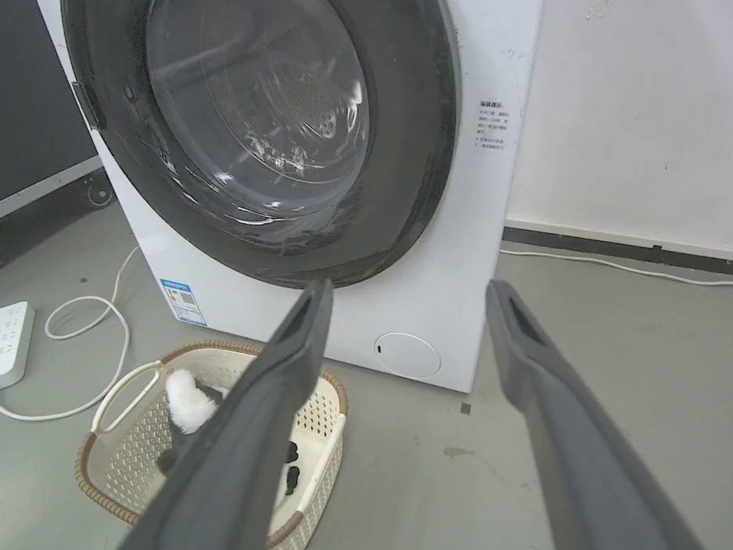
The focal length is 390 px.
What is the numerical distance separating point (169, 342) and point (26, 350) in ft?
0.960

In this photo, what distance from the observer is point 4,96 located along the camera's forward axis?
0.965 meters

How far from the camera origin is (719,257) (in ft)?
2.754

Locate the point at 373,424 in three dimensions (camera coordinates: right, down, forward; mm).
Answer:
(13, 246, 640)

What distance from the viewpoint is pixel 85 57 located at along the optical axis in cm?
46.8

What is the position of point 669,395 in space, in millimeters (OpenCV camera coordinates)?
(535, 214, 631)

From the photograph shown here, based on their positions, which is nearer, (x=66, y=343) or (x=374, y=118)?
(x=374, y=118)

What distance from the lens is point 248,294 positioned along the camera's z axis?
0.674 m

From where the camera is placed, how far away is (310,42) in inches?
16.56

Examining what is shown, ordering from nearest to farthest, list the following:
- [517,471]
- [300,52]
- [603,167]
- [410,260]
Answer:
[300,52] → [410,260] → [517,471] → [603,167]

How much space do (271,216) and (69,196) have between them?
123.0cm

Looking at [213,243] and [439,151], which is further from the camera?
[213,243]

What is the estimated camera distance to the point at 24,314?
875 mm

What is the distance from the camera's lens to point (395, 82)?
350 millimetres

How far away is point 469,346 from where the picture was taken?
0.562 m

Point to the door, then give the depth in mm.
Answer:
(260, 124), 517 mm

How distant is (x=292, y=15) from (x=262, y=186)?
231mm

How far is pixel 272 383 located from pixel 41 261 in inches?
52.24
